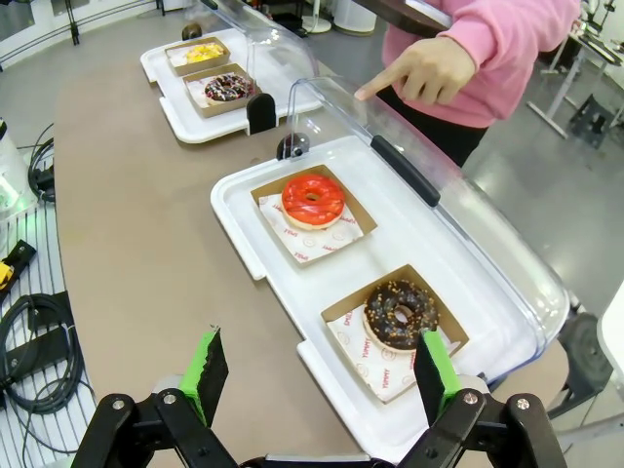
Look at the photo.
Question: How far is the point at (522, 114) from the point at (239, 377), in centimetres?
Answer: Approximately 298.7 centimeters.

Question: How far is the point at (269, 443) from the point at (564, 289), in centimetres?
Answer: Approximately 35.7 centimeters.

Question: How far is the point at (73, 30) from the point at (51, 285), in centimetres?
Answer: Approximately 363.5 centimeters.

